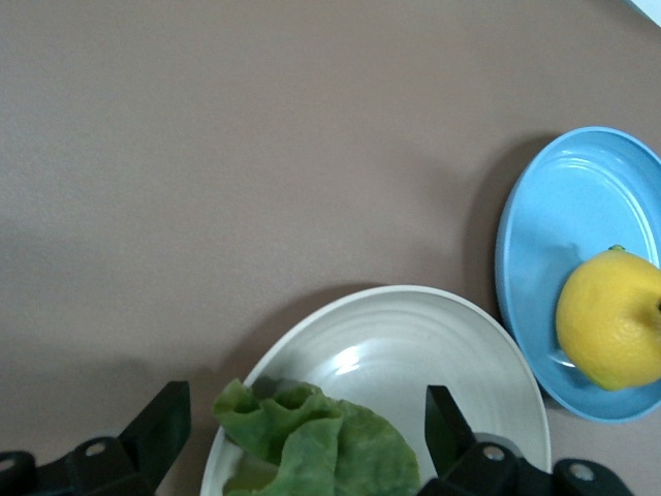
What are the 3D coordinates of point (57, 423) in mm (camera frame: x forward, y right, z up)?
(167, -116, -72)

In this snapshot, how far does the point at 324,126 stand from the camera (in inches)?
8.76

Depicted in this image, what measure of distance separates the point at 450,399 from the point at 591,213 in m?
0.23

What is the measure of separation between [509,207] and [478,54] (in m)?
0.11

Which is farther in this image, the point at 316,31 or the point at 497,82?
the point at 497,82

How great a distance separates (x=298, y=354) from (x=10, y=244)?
0.13 m

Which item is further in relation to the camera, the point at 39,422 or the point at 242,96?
the point at 242,96

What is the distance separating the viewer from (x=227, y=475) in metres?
0.17

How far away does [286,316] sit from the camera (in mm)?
207

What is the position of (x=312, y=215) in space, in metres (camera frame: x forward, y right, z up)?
(0.216, -0.011, 0.020)

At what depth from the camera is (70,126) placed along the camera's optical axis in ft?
0.58

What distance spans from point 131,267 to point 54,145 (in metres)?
0.06

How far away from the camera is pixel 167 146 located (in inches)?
7.52

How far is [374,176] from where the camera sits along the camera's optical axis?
23.2 cm

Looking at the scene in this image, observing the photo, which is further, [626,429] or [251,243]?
[626,429]

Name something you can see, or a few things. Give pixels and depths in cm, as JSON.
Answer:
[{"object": "crinkled green leaf", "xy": [315, 443], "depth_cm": 17.2}]

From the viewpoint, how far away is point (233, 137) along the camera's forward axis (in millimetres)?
203

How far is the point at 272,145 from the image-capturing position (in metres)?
0.21
